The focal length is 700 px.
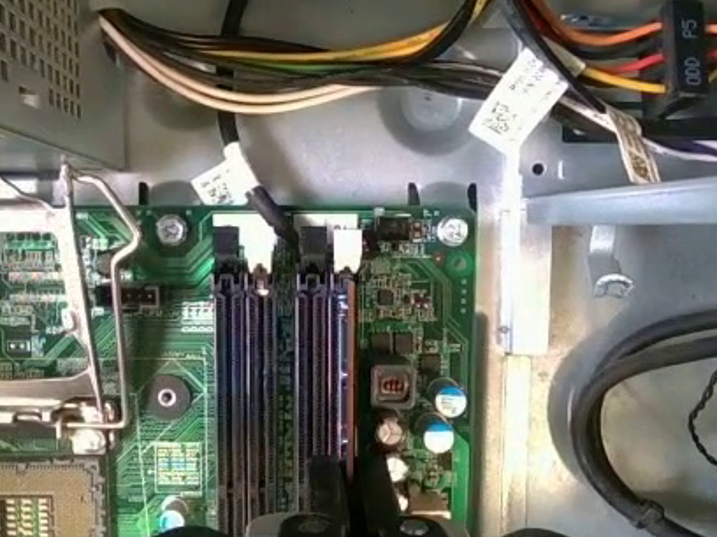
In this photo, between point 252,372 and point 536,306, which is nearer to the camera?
point 252,372

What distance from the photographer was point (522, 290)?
0.192 metres

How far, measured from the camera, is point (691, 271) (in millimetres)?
205

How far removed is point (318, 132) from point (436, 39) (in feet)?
0.125

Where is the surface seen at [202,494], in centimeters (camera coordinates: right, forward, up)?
(-4.1, 18.0, -6.0)

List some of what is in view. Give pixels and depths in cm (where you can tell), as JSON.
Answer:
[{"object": "power-supply wires", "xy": [315, 55]}, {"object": "drive-bay wall", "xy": [651, 202], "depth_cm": 12.4}, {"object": "CPU socket", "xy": [9, 527], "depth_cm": 17.4}, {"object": "small capacitors", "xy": [440, 422], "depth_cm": 17.8}, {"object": "looped black cables", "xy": [668, 422]}]

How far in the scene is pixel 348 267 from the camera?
163 mm

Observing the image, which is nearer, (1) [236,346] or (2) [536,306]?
(1) [236,346]

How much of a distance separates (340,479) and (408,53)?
0.348ft

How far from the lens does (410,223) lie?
0.596ft

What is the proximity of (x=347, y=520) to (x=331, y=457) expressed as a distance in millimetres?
38

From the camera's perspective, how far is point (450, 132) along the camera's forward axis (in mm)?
192

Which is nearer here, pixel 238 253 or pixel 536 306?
pixel 238 253

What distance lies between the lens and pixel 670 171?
193 millimetres

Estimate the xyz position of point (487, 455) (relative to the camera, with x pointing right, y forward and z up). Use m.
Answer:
(0.036, 0.199, -0.053)

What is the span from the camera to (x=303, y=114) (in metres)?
0.186

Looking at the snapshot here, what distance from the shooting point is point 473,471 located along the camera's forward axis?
0.198 m

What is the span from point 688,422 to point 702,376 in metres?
0.014
